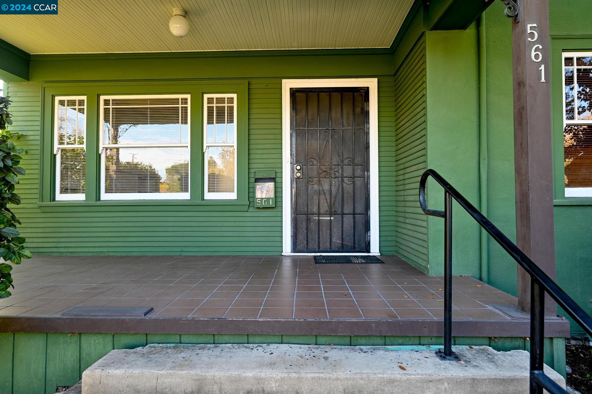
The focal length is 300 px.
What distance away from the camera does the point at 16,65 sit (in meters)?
4.05

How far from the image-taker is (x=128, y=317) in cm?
192

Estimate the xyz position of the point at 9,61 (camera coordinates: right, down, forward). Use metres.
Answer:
(-3.78, -1.79, 3.97)

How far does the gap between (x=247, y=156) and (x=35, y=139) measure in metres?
3.00

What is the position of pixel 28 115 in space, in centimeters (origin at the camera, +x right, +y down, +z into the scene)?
(-378, -115, 424)

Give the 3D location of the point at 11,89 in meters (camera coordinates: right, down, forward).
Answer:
(-4.01, -1.52, 4.23)

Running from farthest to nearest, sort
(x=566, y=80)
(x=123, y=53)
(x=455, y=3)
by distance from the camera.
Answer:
(x=123, y=53) → (x=566, y=80) → (x=455, y=3)

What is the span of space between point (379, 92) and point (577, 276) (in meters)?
3.04

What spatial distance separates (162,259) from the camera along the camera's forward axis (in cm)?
386

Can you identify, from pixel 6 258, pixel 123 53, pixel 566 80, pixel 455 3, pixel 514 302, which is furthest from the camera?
pixel 123 53

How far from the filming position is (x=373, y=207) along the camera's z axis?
13.4 ft

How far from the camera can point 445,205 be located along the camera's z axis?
171 cm

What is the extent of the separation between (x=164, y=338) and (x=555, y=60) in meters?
4.51

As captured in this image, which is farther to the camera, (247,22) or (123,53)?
(123,53)

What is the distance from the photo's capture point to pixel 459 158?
9.99 feet

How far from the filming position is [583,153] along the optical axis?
3.25m

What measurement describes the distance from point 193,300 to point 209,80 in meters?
3.11

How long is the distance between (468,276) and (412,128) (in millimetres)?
1696

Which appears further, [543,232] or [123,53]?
[123,53]

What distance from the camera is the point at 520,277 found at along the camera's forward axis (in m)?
2.06

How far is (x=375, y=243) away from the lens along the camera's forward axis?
4.07 meters

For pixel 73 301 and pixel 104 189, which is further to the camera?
pixel 104 189

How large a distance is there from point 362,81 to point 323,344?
3427 mm
